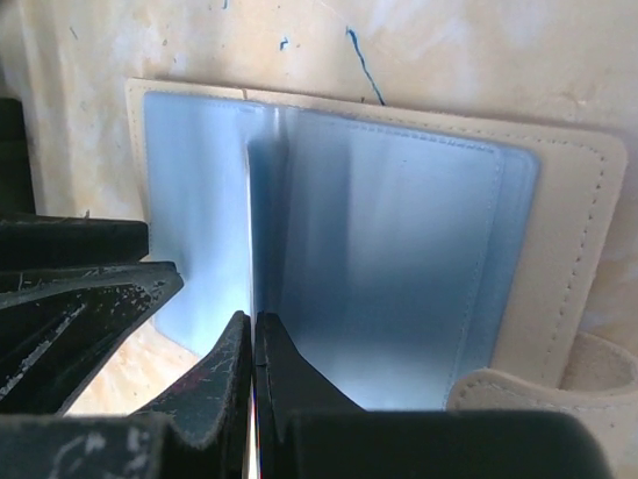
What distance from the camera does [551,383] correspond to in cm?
11.3

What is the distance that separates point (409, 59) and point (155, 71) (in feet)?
0.344

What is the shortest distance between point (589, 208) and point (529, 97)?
0.026 m

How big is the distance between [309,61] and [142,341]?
157mm

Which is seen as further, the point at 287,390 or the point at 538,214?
the point at 538,214

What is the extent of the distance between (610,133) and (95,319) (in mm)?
153

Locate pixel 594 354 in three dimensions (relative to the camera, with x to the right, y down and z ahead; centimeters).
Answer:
(5.8, 2.4, 11.1)

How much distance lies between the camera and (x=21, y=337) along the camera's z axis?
0.149 meters

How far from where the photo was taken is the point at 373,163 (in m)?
0.131

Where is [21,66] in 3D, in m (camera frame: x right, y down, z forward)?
(-0.157, -0.092, 0.253)

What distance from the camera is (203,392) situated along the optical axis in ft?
0.278

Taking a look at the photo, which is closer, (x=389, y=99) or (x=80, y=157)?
(x=389, y=99)

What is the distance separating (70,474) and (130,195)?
0.197 metres

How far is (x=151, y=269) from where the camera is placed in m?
0.173

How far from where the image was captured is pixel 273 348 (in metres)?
0.111

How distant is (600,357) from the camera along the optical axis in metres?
0.110

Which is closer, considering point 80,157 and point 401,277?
point 401,277

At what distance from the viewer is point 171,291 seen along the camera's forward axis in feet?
0.595

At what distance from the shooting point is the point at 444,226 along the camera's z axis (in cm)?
12.2

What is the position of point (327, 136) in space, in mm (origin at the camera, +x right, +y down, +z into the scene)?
(2, -28, 139)

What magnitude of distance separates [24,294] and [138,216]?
76mm

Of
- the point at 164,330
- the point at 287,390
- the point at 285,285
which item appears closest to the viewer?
the point at 287,390

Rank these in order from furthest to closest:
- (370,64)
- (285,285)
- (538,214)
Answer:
1. (285,285)
2. (370,64)
3. (538,214)
